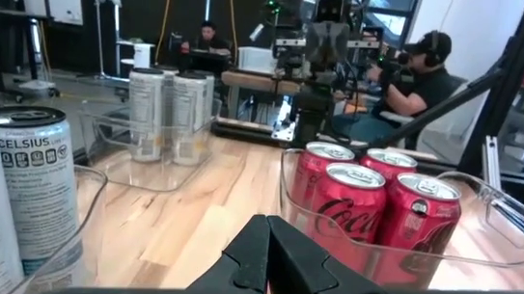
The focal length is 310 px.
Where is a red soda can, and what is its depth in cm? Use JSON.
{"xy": [349, 192], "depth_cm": 27.4}
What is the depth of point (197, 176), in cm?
46.2
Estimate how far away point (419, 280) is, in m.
0.296
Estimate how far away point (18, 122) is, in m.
0.208
